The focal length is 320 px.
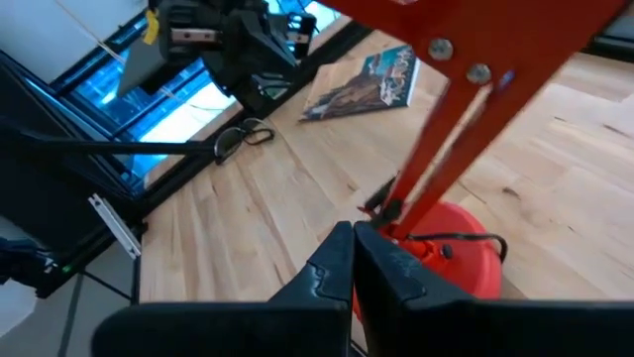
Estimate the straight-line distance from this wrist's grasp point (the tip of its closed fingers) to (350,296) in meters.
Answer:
0.047

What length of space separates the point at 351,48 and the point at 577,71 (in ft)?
1.406

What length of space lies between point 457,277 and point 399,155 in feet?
0.697

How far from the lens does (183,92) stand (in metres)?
2.835

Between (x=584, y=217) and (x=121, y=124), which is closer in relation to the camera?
(x=584, y=217)

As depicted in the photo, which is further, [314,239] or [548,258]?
[314,239]

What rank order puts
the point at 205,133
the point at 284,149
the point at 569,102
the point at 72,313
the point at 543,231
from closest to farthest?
the point at 543,231 → the point at 569,102 → the point at 284,149 → the point at 205,133 → the point at 72,313

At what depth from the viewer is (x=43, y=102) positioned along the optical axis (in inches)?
79.82

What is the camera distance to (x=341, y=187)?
0.462 metres

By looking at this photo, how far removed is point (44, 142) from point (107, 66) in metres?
2.354

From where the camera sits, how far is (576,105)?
1.171 feet

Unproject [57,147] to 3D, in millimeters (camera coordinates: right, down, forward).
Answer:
(-478, -59, 573)

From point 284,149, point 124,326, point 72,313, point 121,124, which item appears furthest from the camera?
point 121,124

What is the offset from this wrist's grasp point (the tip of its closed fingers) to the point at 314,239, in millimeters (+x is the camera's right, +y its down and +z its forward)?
(-22, 61, 320)

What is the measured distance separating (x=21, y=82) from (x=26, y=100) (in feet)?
0.516

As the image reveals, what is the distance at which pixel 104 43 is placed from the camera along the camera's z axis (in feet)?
7.524

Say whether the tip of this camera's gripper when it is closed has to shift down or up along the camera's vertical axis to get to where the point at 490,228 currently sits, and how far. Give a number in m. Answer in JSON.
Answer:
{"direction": "down", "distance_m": 0.030}

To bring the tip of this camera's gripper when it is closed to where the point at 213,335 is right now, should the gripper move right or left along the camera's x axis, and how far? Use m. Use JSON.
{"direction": "left", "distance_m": 0.023}

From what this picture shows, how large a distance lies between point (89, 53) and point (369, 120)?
2643 millimetres

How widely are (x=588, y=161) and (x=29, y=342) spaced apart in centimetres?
280.4

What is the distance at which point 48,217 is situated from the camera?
2.116 metres

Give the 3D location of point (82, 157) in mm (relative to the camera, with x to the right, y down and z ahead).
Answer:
(-490, -46, 648)

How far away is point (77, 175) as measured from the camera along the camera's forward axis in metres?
0.609

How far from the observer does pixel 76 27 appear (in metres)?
2.189

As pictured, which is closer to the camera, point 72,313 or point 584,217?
point 584,217

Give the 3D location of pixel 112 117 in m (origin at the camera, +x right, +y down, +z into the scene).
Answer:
(-1.773, -0.524, 2.678)

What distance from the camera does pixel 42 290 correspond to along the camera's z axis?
2.294ft
